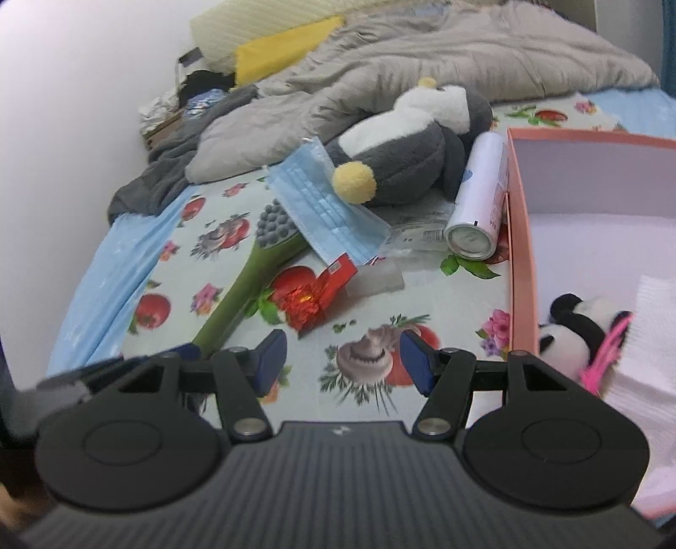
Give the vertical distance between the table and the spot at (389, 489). It's 8.9 in up.
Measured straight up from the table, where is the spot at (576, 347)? It's 2.5 in up.
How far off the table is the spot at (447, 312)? It's 0.0 in up.
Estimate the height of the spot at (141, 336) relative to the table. It's 0.7 in up.
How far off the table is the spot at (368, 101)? It's 2.3 in up.
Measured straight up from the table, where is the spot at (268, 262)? It's 0.7 in up.
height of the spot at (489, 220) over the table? Its height is 1.8 in.
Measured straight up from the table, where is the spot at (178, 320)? Its height is 0.0 in.
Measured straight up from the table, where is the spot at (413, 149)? It's 3.6 in up.
